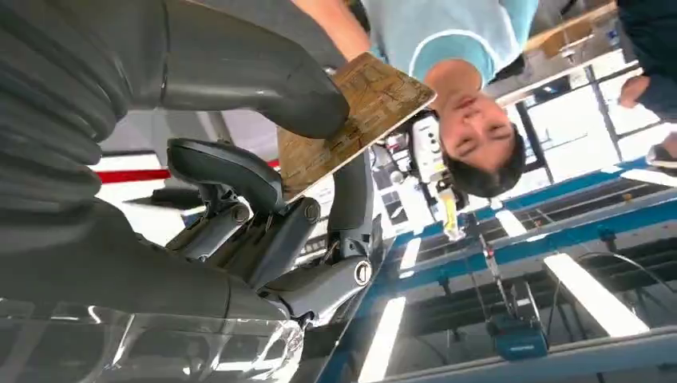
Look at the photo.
Is pixel (x=540, y=36) nearer the camera than pixel (x=150, y=176), or is it the reverse? -> Going with pixel (x=150, y=176).
What is the depth value of pixel (x=481, y=59)? -> Maybe 0.74 m.
Tell me if pixel (x=169, y=131) is beyond 0.7 m from the camera. Reply YES or NO. -> YES
Hey, which is nearer the camera, pixel (x=424, y=48) or pixel (x=221, y=135)? -> That's pixel (x=424, y=48).
What distance separates pixel (x=424, y=48) from pixel (x=221, y=135)? -> Roughly 1.45 m.
